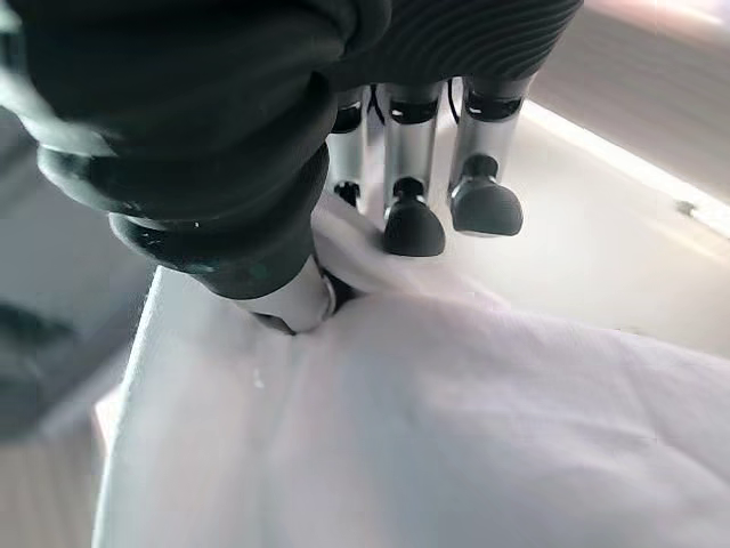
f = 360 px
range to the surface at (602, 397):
10.9 cm.
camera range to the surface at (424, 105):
12.0 cm.
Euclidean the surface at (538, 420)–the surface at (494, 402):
1.3 cm.
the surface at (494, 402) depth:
10.8 cm.
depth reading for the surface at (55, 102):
3.9 cm.
